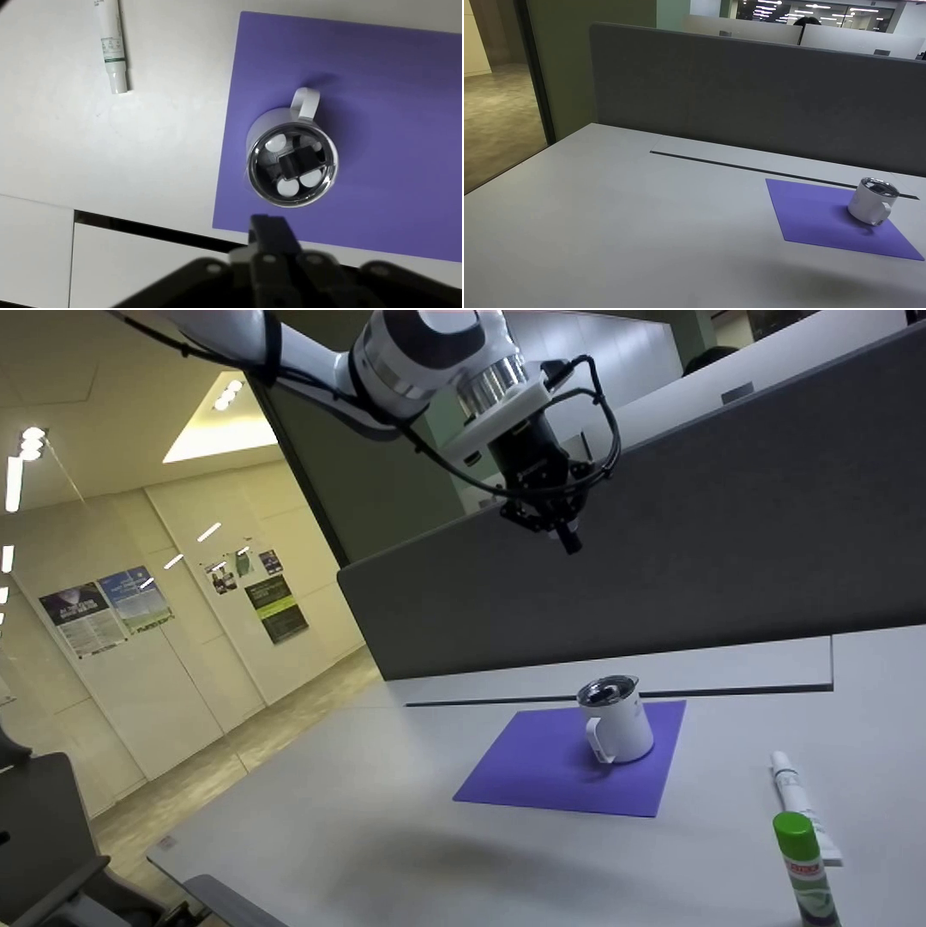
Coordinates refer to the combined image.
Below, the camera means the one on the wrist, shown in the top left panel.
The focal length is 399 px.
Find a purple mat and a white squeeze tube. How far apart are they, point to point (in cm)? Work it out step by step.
Purple mat: at (413, 163), depth ≈ 46.6 cm
White squeeze tube: at (113, 47), depth ≈ 43.5 cm
Difference in the image plane ≈ 36.4 cm
Depth difference = 46.6 - 43.5 = 3.1 cm
Distance = √(difference in the image plane² + depth difference²) = √(36.4² + 3.1²) = 36.5 cm
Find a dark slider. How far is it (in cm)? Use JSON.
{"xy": [300, 162], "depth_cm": 38.1}
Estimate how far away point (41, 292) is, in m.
0.59
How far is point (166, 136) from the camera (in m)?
0.49
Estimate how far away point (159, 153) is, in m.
0.50
